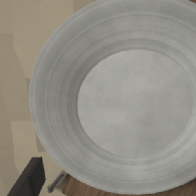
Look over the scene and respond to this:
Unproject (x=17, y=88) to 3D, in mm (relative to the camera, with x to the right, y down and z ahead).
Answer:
(-98, -12, 213)

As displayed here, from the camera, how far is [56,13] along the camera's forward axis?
180mm

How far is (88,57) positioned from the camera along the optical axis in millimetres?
182

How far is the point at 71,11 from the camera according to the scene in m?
0.177

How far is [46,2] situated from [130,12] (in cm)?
8.8

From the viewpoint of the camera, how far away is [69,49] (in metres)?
0.176

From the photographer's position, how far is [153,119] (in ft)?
0.665

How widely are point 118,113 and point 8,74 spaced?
13.9 cm

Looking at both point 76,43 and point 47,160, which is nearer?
point 76,43

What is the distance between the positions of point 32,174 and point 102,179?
14.9 centimetres

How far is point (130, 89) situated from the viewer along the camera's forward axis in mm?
193

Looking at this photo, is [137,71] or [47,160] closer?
[137,71]

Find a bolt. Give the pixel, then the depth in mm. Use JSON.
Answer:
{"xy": [52, 186], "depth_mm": 251}

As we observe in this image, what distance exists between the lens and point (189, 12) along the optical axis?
0.488 feet

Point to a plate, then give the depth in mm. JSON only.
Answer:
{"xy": [137, 94], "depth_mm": 194}

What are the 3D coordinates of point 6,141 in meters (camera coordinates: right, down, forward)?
(-0.125, 0.060, 0.242)

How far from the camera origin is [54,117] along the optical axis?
20.5 cm

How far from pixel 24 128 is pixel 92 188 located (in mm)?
134
